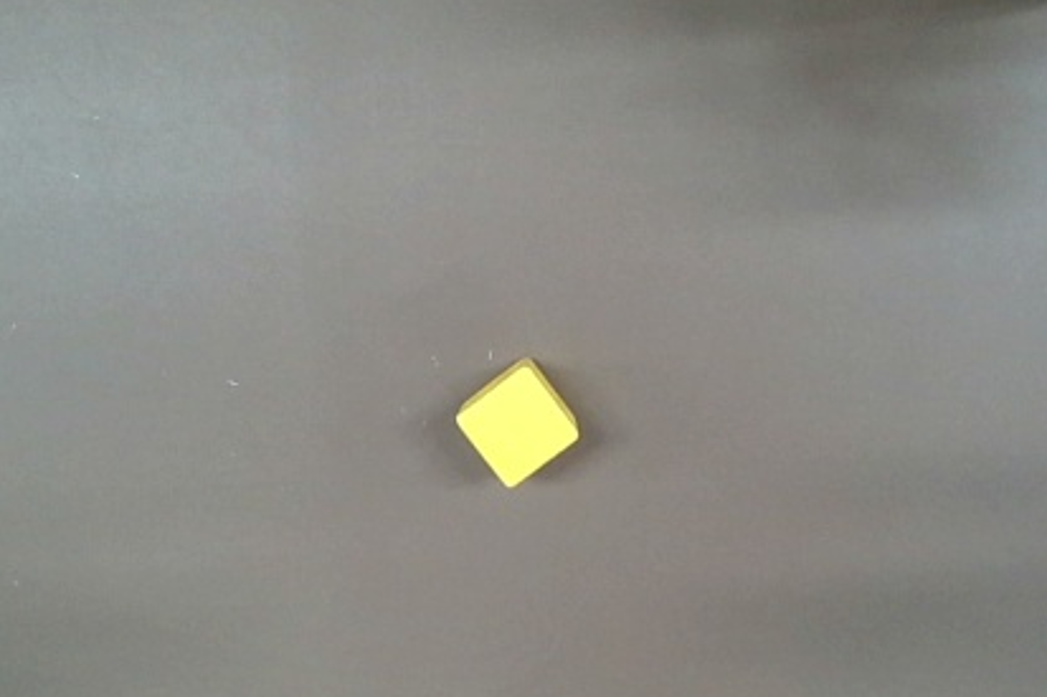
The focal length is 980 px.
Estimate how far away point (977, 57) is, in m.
0.536
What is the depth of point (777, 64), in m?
0.538
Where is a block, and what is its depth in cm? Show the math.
Location: (518, 419)
Opposite edges: (488, 383), (548, 465)
Span in pixels = √((548 - 488)² + (465 - 383)²) = 102 px
Real span ≈ 5.5 cm
Depth = focal length × real span / span in pixels = 980 × 5.5 / 102 = 52.8 cm
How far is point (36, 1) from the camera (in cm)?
53.7
